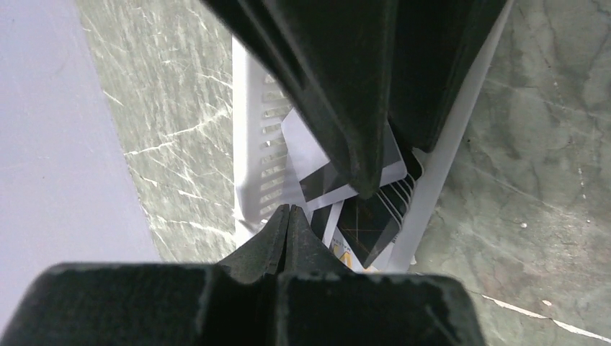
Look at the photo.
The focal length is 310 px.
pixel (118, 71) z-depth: 14.8 inches
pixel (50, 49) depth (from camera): 15.4 inches
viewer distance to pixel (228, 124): 9.9 inches
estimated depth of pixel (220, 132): 10.4 inches
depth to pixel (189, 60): 10.2 inches
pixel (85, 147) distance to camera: 17.0 inches
